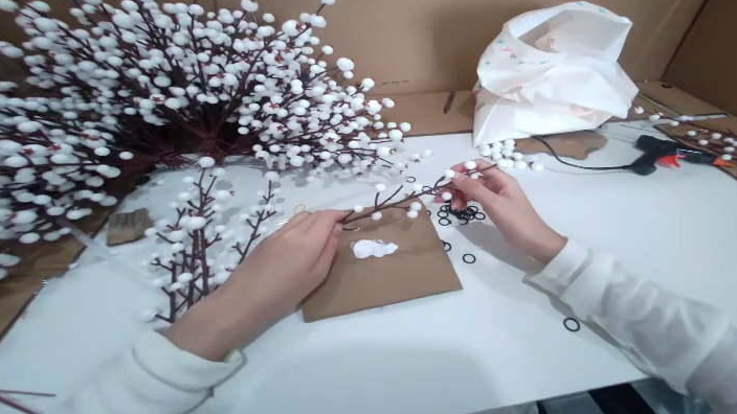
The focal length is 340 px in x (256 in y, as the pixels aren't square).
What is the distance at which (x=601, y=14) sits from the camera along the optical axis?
1.077ft

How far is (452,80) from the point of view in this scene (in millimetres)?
584

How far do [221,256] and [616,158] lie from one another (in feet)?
1.76

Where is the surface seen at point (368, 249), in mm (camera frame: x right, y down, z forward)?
(3, 54, 368)

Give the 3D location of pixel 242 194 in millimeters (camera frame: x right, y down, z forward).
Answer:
(-159, -26, 464)

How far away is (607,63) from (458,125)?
0.24m

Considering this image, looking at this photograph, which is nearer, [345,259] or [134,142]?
[345,259]

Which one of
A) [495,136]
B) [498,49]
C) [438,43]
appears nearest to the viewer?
[498,49]

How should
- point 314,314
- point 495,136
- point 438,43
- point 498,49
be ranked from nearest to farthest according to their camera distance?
point 314,314, point 498,49, point 495,136, point 438,43

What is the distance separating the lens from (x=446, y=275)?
0.35 meters

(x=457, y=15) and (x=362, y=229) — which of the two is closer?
(x=362, y=229)

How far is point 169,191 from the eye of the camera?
46.4cm

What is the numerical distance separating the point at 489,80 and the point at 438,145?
152mm

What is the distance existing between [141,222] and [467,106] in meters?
0.52

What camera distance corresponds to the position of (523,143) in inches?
19.00

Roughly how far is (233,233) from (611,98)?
0.53 meters

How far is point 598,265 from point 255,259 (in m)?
0.28

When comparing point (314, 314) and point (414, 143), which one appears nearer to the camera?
point (314, 314)

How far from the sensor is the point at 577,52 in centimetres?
39.4

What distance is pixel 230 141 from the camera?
467 millimetres

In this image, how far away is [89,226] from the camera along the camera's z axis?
16.59 inches

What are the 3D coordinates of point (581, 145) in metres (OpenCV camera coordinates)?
(0.331, -0.124, 0.474)

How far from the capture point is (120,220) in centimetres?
42.8
